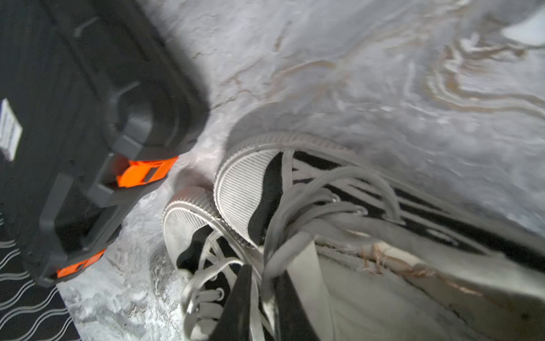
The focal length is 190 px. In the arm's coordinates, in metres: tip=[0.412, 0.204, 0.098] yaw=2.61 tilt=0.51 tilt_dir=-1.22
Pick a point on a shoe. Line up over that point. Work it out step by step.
Shoe: pixel (207, 255)
Going straight down, the gripper lands at: (303, 212)
Offset right in the image ≈ -0.089 m
Offset up in the image ≈ -0.046 m
Image right, in the arm's axes = (cos(yaw), sin(yaw)) = (cos(2.61), sin(2.61)) = (-0.862, 0.507)
Image up, in the arm's axes = (-sin(yaw), cos(yaw)) = (-0.507, -0.862)
Move = offset right × image right + offset up × image up = -0.089 × (-0.862, 0.507) + (-0.046) × (-0.507, -0.862) = (0.100, -0.005) m
Target = tip + move = (0.412, 0.204) + (0.100, -0.005) = (0.512, 0.199) m
Length of the move = √(0.100² + (-0.005)²) = 0.100 m
Lined up before the move (within 0.02 m)? 0.100 ≥ 0.02, so no
